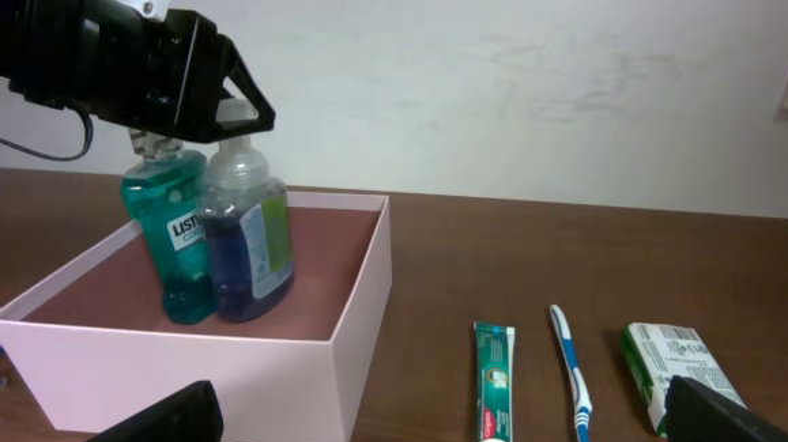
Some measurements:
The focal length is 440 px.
- In the direction the gripper is pointing, how far off is the toothpaste at 494,337?
- 8.5 inches.
- Tell me which way, left or right, the TCP should go for the toothpaste at 494,337.
- Right.
- Check whether the teal Listerine mouthwash bottle at 161,184 sits less than 21 inches away from the jaw tips.
- Yes.
